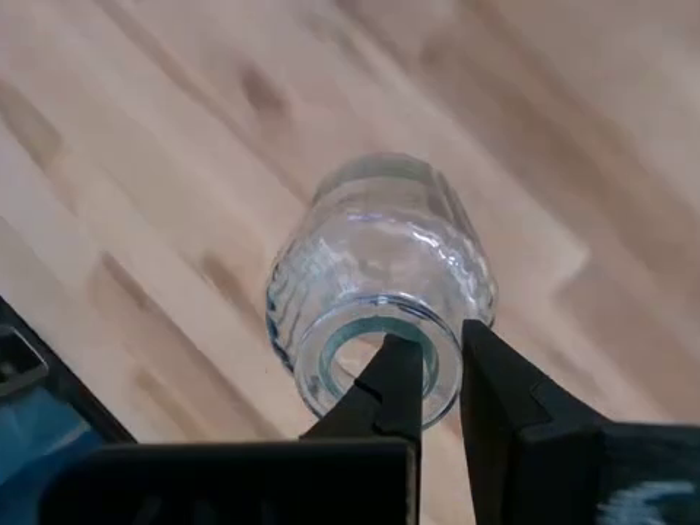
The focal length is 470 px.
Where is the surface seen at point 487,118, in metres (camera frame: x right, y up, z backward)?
(0.075, 0.078, -0.249)

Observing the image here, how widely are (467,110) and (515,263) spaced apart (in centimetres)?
8.8

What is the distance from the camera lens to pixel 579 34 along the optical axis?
0.750ft

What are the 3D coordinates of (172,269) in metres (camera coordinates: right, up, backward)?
(-0.118, -0.004, -0.327)

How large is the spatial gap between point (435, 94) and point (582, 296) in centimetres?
13.8

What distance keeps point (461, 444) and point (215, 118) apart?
270 millimetres

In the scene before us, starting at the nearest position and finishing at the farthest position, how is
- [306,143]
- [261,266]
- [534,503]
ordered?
[534,503] → [306,143] → [261,266]

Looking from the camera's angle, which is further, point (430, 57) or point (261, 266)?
point (261, 266)

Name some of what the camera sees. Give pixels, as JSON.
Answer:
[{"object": "empty clear vase", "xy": [379, 285]}]

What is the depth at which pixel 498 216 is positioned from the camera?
256mm

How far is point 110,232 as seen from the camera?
0.337 metres

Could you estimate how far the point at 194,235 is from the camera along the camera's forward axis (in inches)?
12.49

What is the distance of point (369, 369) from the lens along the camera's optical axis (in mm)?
80

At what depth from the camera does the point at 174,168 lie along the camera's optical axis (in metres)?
0.314

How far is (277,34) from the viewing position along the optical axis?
0.278 m

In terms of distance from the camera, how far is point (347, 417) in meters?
0.064

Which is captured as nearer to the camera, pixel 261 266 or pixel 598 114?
pixel 598 114

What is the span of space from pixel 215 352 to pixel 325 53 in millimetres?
204
